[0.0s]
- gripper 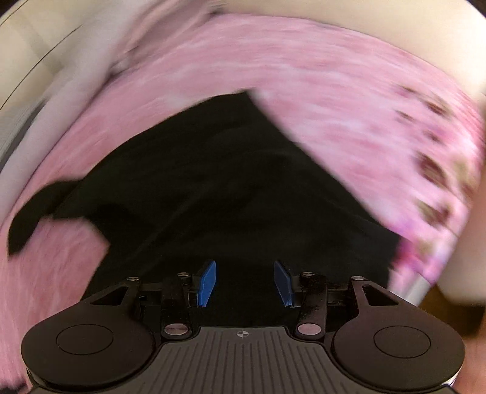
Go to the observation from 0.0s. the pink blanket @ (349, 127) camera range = 240mm
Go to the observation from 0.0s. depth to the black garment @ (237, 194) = 241mm
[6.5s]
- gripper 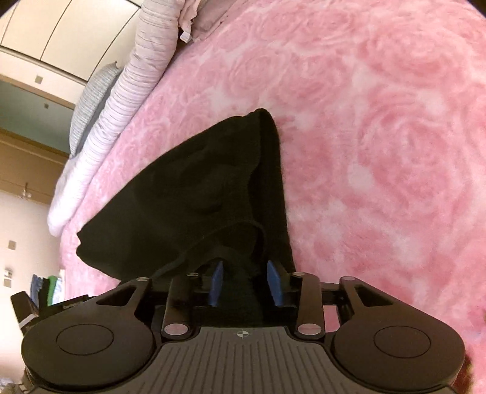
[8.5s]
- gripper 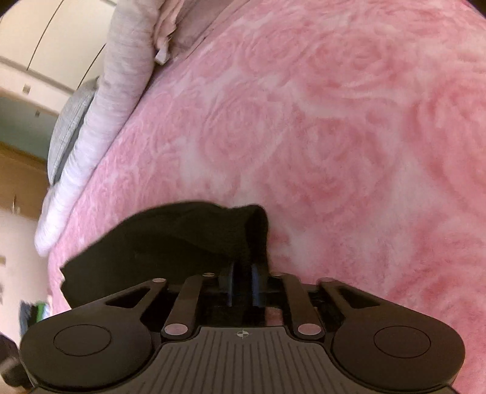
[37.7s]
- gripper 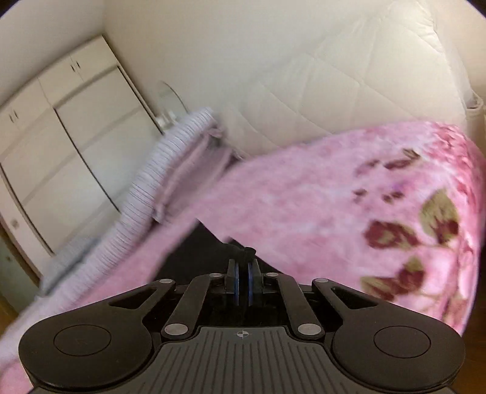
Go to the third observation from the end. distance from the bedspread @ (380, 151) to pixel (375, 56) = 109mm
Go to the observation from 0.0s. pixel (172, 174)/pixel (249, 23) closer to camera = pixel (172, 174)
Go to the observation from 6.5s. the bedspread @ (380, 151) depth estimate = 144mm
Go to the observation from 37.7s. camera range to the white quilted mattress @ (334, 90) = 437mm
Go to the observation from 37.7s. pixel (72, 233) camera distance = 1700mm
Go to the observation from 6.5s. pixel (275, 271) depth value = 108mm
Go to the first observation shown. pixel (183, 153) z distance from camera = 289mm
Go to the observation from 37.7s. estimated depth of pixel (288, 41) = 588mm
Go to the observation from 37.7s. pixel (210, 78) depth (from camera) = 1029mm
